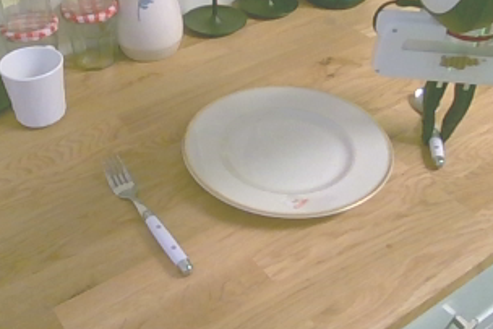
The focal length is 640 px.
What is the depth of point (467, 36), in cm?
70.6
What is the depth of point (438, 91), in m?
0.770
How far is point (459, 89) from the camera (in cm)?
76.4
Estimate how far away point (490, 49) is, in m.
0.723
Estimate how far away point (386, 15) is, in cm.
73.3
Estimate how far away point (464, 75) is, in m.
0.744
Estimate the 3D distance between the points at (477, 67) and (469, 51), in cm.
2.3
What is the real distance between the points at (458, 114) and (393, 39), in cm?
13.7
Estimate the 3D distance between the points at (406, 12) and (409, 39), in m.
0.032
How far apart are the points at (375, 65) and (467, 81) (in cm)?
10.9
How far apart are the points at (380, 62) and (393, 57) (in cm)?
1.6
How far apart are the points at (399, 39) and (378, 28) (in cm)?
2.8
